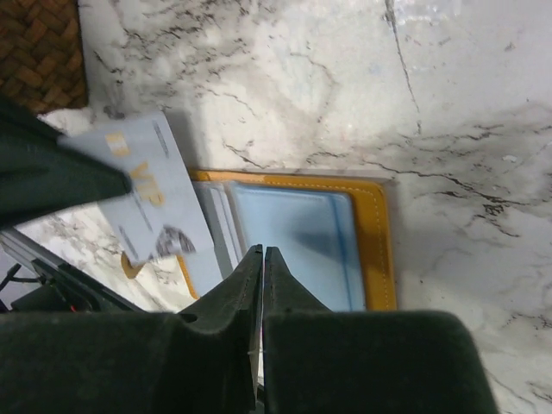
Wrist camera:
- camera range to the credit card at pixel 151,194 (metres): 0.186
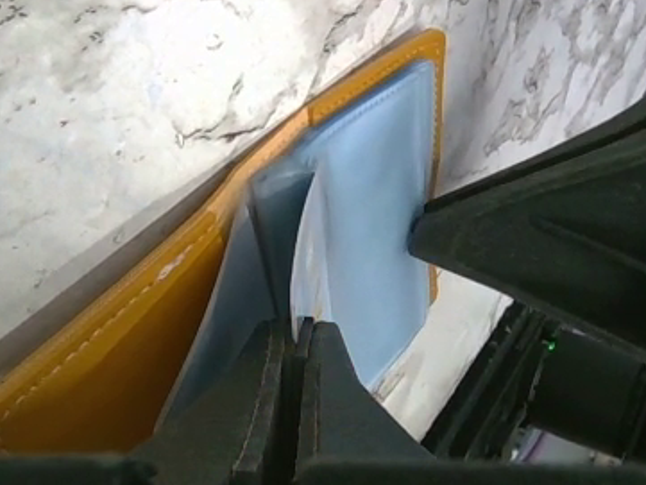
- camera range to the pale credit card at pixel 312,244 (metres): 0.167
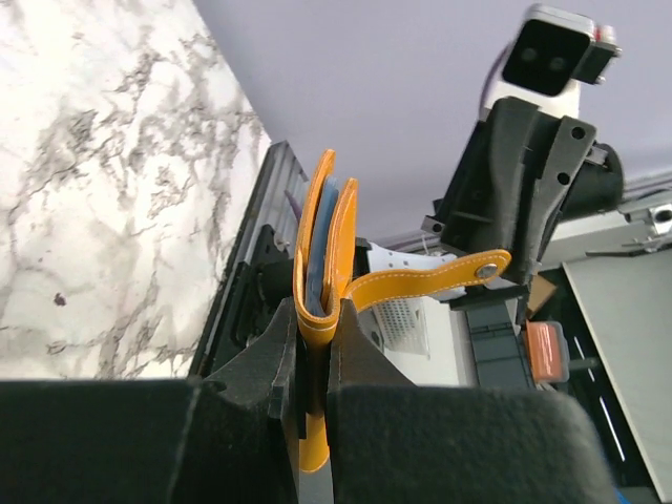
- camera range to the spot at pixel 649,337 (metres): 2.556
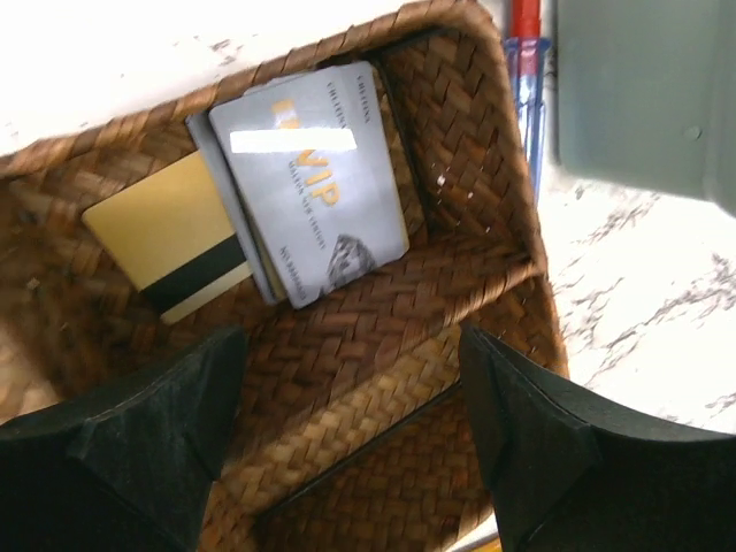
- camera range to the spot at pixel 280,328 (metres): 0.187
